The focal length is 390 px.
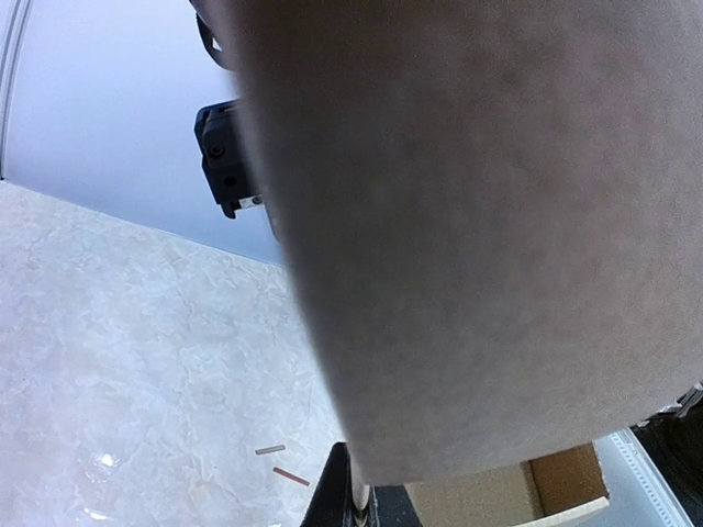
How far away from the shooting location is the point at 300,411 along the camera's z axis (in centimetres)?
38.9

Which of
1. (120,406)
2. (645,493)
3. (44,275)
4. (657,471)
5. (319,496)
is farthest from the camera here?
(657,471)

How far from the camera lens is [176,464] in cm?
27.1

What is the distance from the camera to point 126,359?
336 millimetres

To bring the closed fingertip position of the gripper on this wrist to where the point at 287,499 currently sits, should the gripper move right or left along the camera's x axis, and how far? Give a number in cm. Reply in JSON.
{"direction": "left", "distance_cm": 5.8}

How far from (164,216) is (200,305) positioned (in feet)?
0.82

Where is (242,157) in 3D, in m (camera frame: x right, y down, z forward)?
(-0.048, -0.046, 0.159)

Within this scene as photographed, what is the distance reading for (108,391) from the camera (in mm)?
294

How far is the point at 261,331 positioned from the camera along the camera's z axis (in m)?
0.47

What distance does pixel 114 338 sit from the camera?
13.73 inches

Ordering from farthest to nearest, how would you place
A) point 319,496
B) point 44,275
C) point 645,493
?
1. point 645,493
2. point 44,275
3. point 319,496

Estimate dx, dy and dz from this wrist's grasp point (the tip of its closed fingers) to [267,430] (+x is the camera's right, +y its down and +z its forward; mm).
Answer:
(-84, 111, 253)

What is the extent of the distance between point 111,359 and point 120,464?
4.62 inches

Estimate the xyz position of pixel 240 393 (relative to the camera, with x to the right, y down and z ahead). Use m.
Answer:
(-0.116, 0.133, 0.373)

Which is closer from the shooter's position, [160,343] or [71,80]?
[160,343]

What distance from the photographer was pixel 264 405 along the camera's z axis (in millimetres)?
373

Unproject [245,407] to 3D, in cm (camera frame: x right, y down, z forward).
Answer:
(-10.7, 14.4, 36.1)

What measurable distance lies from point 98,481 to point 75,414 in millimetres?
67

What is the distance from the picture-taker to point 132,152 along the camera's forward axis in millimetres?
553

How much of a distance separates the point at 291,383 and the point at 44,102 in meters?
0.61

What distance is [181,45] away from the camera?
0.48 meters

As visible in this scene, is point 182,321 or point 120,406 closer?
point 120,406

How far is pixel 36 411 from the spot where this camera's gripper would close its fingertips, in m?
0.31

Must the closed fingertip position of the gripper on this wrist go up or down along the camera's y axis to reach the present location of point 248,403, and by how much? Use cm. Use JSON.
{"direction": "down", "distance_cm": 9.0}

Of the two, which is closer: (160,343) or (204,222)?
(160,343)

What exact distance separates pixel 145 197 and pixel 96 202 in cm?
10.1

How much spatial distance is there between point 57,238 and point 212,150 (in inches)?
17.03
